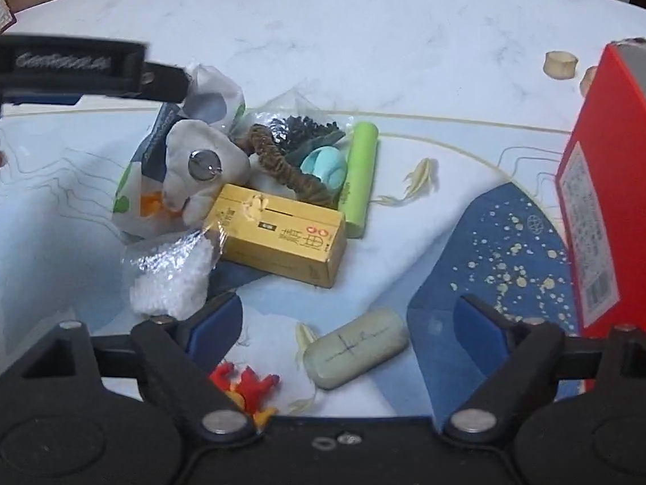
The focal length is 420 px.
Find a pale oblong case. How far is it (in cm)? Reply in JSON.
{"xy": [357, 348], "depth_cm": 18.8}
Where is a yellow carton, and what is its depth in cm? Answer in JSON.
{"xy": [283, 234], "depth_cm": 20.8}
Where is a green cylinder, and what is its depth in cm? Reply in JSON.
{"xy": [363, 178], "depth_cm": 25.0}
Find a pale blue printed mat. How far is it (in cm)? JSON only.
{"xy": [48, 200], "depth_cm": 27.3}
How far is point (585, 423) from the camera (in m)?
0.051
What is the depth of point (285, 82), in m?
0.335
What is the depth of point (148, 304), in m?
0.196
